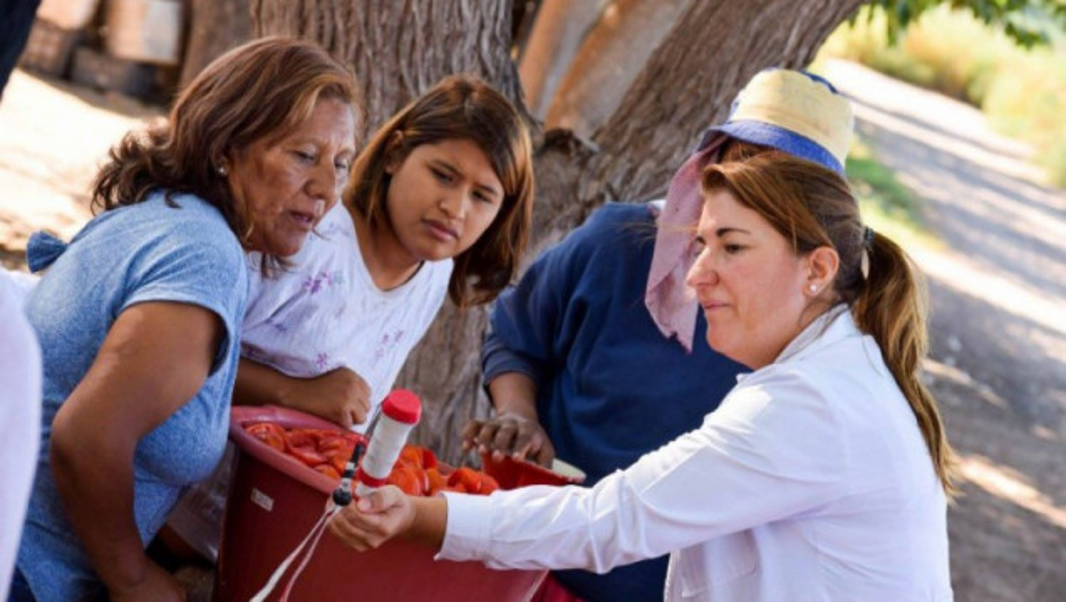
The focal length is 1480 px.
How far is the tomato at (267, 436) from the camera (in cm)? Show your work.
Opposite edges: (246, 431), (283, 439)
Physical span ≈ 6.7 cm
Span in pixels = √((283 − 246)² + (439 − 431)²) = 38 px
Depth = focal length × physical span / span in pixels = 1480 × 6.7 / 38 = 260.9 cm
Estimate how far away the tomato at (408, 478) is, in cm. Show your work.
Opposite edges: (388, 477), (429, 487)
Physical span ≈ 7.3 cm
Span in pixels = √((429 − 388)² + (487 − 477)²) = 42 px
Depth = focal length × physical span / span in pixels = 1480 × 7.3 / 42 = 257.2 cm
